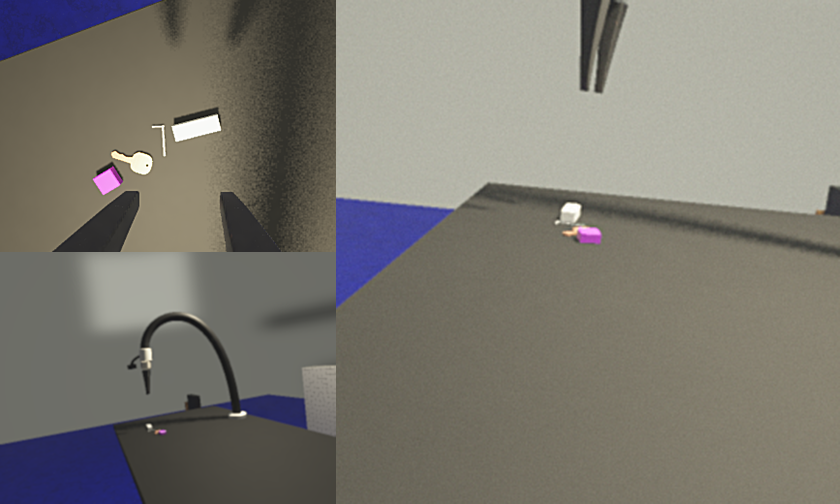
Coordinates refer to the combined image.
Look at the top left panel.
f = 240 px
<question>Is the block at pixel 196,127 in excess of 0.1 metres from the lens?</question>
<answer>yes</answer>
<question>Work out how far the hex key at pixel 163,133 is from the camera's viewpoint. Measure in m. Number only.</question>
<answer>0.319</answer>
<question>Distance to the surface at 29,19 exceeds distance to the surface at 87,86 by how much, in m? Number only.</question>
<answer>0.906</answer>
<question>Say whether the surface at 40,223 sits closer to the lens than the surface at 170,65 does.</question>
<answer>no</answer>
